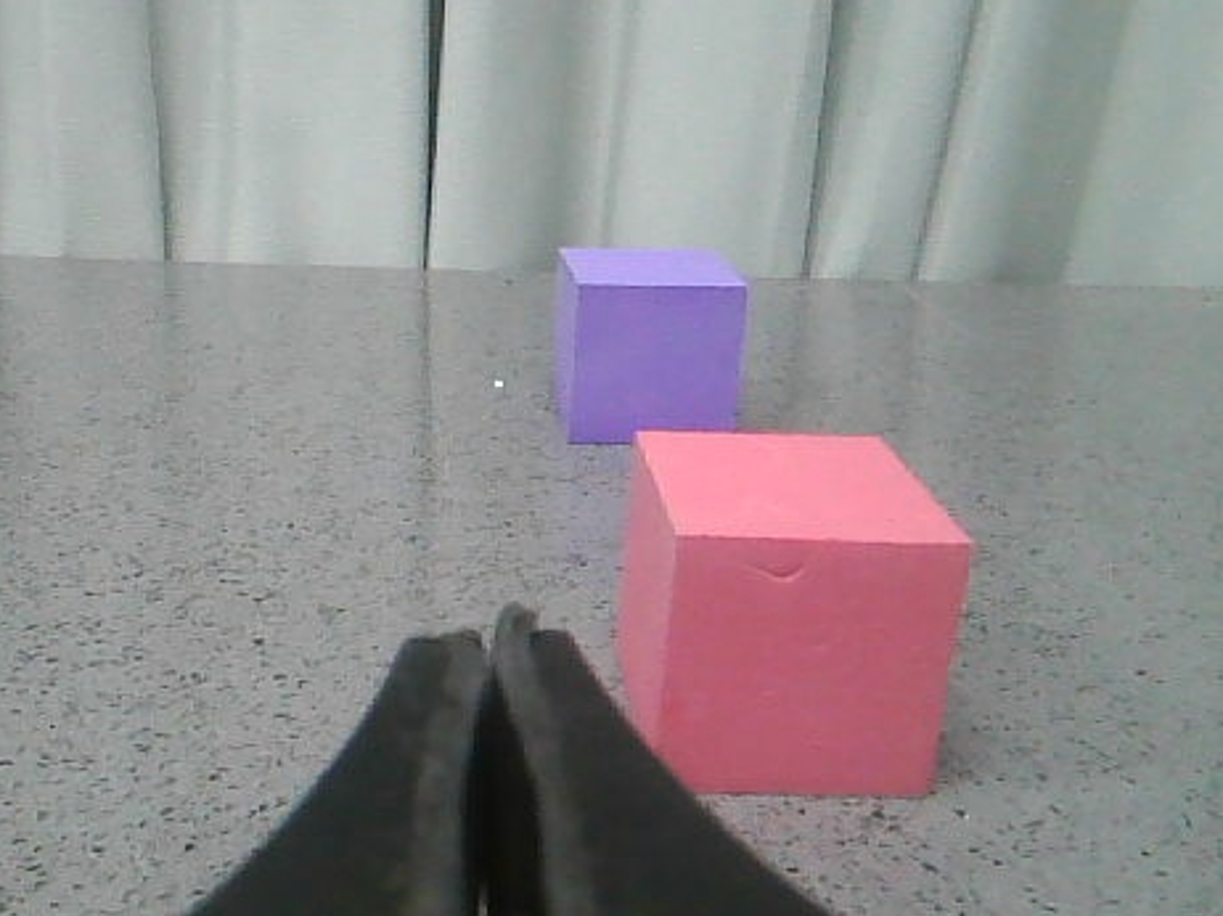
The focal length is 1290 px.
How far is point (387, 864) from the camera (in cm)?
7.8
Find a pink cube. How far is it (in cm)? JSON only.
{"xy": [795, 570], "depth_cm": 25.7}
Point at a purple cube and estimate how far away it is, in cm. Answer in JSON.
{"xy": [649, 319], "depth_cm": 45.4}
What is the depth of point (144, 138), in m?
0.695
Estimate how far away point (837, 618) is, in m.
0.261
